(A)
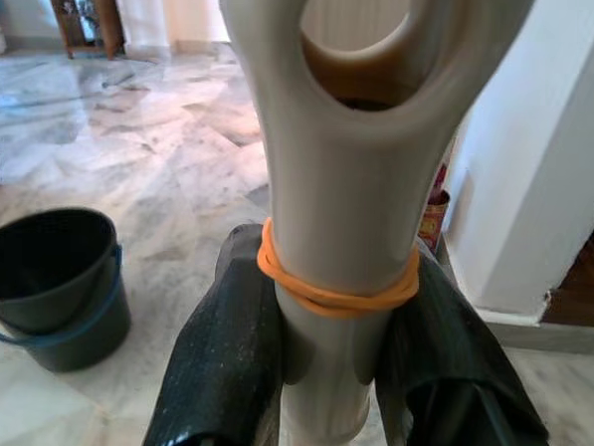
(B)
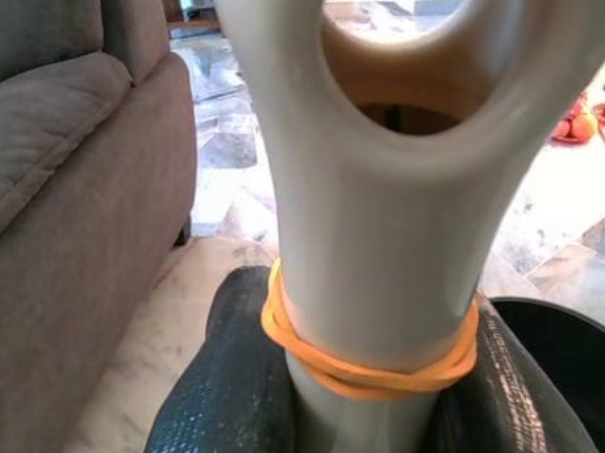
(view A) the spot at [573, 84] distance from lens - 621 mm
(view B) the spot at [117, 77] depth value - 945 mm
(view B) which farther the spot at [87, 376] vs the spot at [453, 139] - The spot at [87, 376]
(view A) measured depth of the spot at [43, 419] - 834 mm
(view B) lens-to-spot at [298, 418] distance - 69 mm
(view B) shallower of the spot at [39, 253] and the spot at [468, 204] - The spot at [468, 204]
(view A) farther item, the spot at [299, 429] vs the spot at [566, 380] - The spot at [566, 380]
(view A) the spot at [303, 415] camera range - 88 mm
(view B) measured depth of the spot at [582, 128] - 1635 mm
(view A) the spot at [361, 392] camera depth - 87 mm
